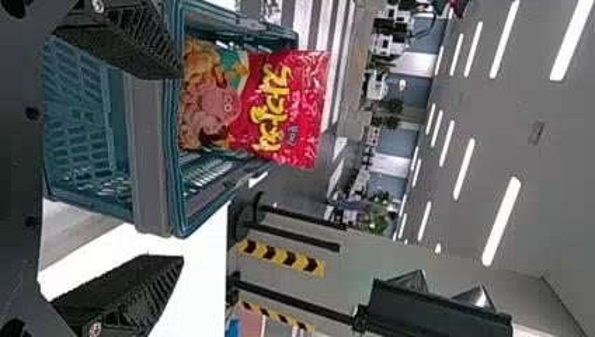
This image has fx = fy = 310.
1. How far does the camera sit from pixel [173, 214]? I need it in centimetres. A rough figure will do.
26
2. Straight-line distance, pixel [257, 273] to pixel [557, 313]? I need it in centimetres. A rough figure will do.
241
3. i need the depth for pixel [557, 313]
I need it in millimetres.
2310
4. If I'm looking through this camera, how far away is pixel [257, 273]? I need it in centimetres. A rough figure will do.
278
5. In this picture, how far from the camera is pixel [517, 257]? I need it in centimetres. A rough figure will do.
326
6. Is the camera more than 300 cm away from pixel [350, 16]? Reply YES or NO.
YES
